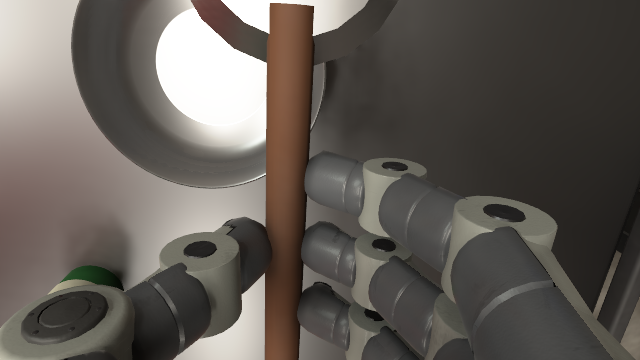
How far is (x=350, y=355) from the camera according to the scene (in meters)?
0.148

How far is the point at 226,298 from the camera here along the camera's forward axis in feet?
0.402

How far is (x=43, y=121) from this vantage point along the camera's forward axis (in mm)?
330

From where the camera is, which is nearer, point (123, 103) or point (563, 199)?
point (123, 103)

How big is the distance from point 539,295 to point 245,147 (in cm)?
29.3

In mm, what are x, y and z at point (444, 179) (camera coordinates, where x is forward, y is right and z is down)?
(377, 125, -1)

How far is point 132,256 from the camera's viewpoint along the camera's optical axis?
38.4cm

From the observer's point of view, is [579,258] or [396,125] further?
[579,258]

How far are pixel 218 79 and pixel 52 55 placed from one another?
137mm

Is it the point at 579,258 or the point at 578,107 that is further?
the point at 579,258

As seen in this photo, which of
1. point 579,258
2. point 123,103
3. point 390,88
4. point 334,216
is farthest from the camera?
point 579,258

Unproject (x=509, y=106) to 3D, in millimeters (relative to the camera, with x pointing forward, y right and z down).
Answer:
(355, 179, -69)

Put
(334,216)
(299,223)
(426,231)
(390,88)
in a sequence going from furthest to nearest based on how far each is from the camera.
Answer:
(334,216)
(390,88)
(299,223)
(426,231)

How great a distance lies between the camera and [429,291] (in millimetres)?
112

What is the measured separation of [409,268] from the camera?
12.2 cm

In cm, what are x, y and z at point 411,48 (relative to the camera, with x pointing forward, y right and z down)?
(33.0, 8.0, -11.5)

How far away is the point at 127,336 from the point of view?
9.2cm

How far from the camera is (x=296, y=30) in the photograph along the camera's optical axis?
11.7 centimetres

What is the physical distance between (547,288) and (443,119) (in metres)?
0.311

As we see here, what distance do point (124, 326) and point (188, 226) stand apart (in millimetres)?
298

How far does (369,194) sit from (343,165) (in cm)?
1.5

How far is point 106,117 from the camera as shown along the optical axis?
28.7 centimetres

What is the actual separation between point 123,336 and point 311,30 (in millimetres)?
101
